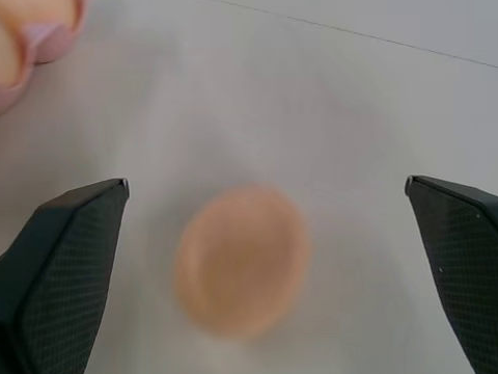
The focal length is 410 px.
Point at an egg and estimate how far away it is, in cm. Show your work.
Location: (241, 263)
Edge pixels: (180, 239), (302, 280)
Span in the image = √((302 − 180)² + (280 − 239)²) = 129 px
Real span ≈ 4.0 cm
Depth = focal length × real span ÷ span in the image = 410 × 4.0 ÷ 129 = 12.7 cm
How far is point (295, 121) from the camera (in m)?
0.181
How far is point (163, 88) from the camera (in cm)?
19.8
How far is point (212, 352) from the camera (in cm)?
11.7
